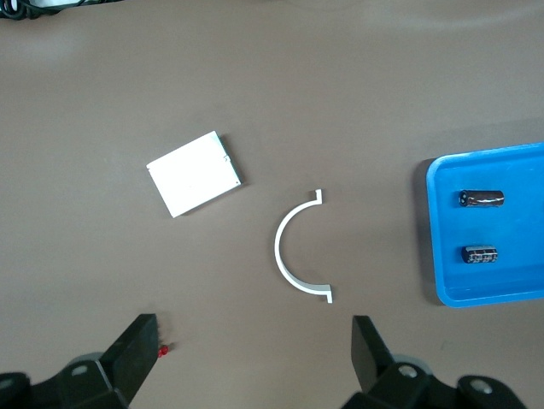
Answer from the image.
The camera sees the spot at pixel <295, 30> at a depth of 568 mm.
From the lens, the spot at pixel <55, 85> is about 588 mm away.
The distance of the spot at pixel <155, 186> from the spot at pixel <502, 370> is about 722 mm.
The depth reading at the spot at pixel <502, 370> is 601 mm.
